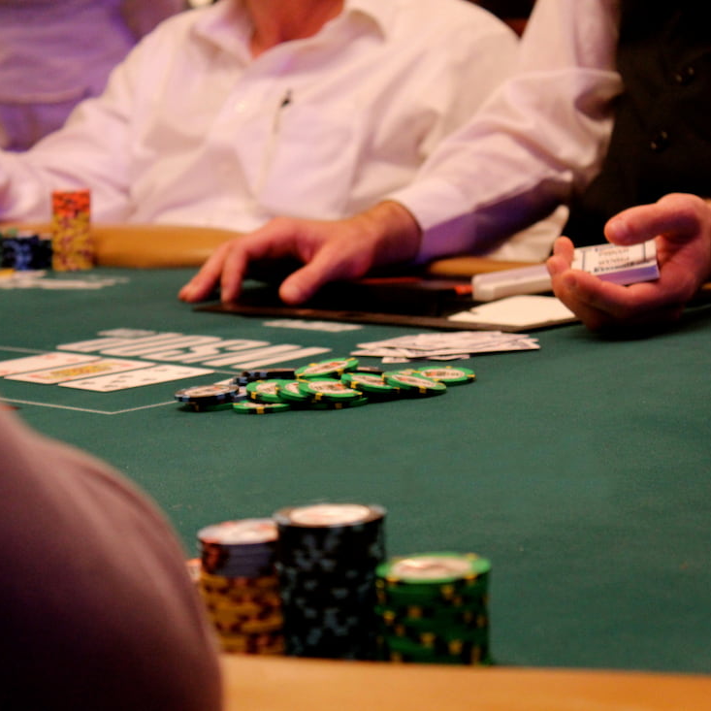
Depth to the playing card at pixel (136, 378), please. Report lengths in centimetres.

Roughly 112.2 centimetres.

